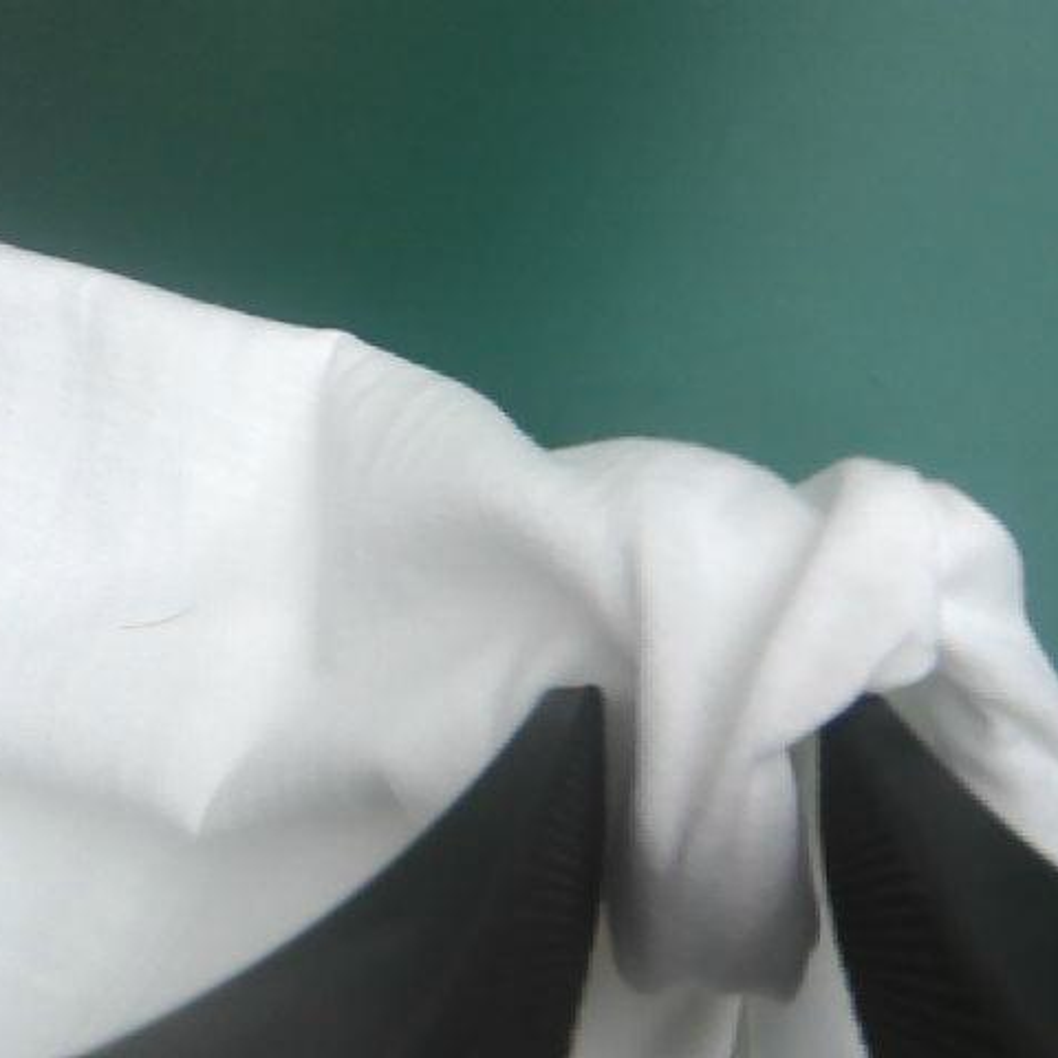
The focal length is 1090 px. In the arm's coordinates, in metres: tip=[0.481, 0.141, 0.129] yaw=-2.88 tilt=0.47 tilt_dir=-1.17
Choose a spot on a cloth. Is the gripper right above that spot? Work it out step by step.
Cloth: at (289, 574)
Spot straight below the gripper: (700, 764)
Offset right in the picture: about -0.060 m
Offset up in the picture: about 0.021 m
Picture right, in the arm's axes = (cos(yaw), sin(yaw)) = (cos(-2.88), sin(-2.88)) = (-0.966, -0.259)
Picture up, in the arm's axes = (-sin(yaw), cos(yaw)) = (0.259, -0.966)
Move = offset right * picture right + offset up * picture up = -0.060 * (-0.966, -0.259) + 0.021 * (0.259, -0.966) = (0.063, -0.005) m
Target = tip + move = (0.481, 0.141) + (0.063, -0.005) = (0.544, 0.136) m
Distance to move = sqrt(0.063^2 + (-0.005)^2) = 0.063 m
Lined up (within 0.02 m)? 0.063 >= 0.02, so no
